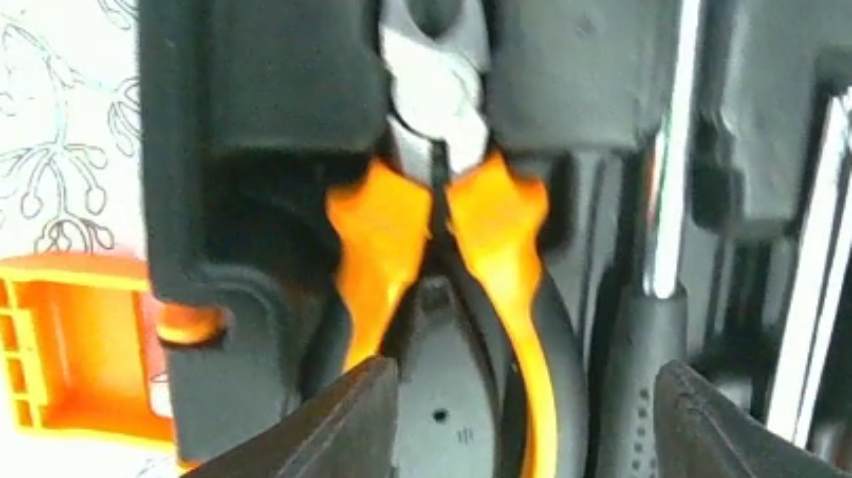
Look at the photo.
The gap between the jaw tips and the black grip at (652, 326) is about 3 centimeters.
